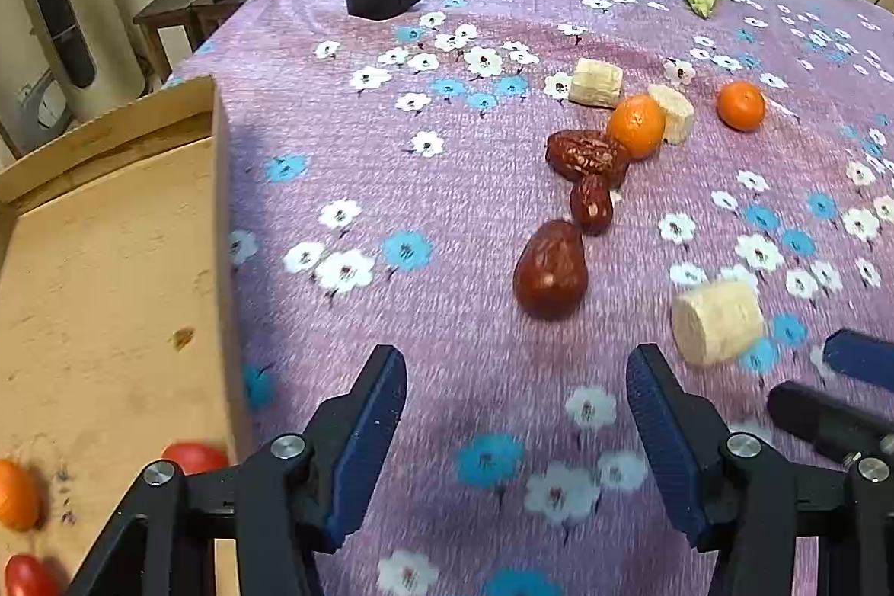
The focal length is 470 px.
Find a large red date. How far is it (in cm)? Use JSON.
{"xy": [550, 270], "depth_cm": 18.2}
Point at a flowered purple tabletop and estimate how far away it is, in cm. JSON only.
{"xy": [463, 495], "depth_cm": 15.0}
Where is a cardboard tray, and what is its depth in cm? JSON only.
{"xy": [216, 220], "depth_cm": 16.3}
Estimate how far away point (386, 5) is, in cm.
34.5
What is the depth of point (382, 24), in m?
0.323
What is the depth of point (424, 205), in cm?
23.2
